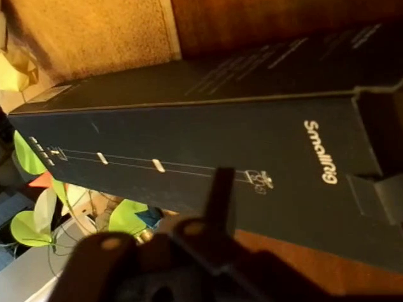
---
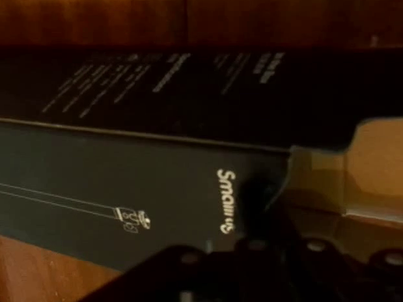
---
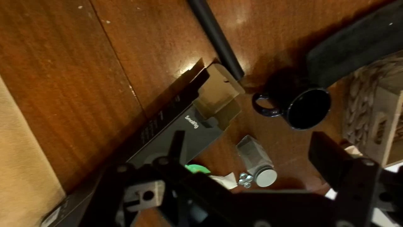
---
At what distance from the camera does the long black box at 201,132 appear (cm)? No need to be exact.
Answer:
Around 39 centimetres.
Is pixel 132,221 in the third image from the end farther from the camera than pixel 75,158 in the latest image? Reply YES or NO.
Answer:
YES.
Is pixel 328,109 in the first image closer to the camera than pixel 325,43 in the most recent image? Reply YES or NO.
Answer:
YES.
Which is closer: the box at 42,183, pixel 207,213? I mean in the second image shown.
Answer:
Pixel 207,213.
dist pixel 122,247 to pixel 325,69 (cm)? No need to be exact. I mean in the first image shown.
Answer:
Around 11 centimetres.
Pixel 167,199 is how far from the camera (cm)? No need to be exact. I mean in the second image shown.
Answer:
Around 17 centimetres.
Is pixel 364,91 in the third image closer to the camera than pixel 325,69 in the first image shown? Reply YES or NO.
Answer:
NO.
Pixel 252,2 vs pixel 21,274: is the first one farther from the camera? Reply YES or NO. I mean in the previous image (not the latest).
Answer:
NO.
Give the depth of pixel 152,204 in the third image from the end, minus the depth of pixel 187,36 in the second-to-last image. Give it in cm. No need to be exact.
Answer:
13 centimetres.
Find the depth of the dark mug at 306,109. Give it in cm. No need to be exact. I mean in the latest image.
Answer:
Around 43 centimetres.
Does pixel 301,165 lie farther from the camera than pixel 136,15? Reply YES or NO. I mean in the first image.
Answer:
NO.
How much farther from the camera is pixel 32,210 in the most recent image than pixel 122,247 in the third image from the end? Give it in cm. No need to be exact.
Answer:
37 centimetres.
